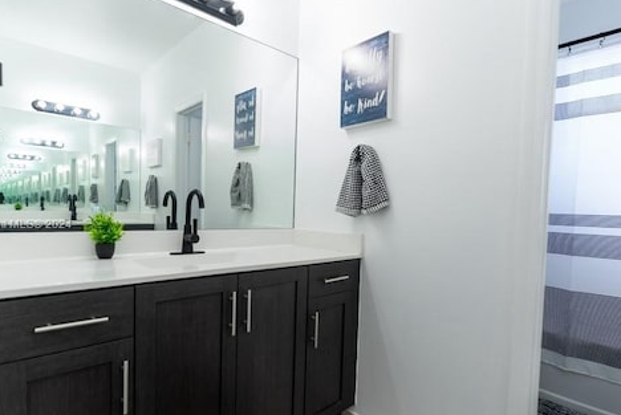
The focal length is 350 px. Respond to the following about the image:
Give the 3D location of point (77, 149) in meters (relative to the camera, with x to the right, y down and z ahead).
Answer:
(-1.01, -0.25, 1.57)

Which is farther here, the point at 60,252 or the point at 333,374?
the point at 333,374

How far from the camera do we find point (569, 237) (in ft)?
6.72

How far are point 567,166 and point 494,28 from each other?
3.85 feet

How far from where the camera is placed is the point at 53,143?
153cm

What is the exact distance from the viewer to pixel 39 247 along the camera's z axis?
1439mm

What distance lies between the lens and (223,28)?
6.66 ft

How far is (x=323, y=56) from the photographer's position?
2112 millimetres

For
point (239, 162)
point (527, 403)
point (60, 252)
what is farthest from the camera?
point (239, 162)

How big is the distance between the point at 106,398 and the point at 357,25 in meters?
1.98

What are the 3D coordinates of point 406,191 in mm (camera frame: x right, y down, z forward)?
(461, -71, 1651)

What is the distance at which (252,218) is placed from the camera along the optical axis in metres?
2.16

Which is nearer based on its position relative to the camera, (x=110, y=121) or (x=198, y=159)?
(x=110, y=121)

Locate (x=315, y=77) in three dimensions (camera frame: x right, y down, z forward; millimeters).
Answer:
(33, -774, 2147)

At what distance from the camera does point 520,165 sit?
4.18 ft

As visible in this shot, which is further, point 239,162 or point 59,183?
point 239,162

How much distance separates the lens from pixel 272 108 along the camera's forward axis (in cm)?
224

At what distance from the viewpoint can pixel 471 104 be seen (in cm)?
144

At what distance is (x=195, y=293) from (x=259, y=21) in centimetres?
167

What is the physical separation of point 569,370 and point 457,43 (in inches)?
79.2

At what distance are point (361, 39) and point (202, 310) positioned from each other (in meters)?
1.56

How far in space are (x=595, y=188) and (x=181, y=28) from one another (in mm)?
2453

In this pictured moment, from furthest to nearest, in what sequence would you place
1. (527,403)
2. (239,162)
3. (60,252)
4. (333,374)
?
(239,162)
(333,374)
(60,252)
(527,403)
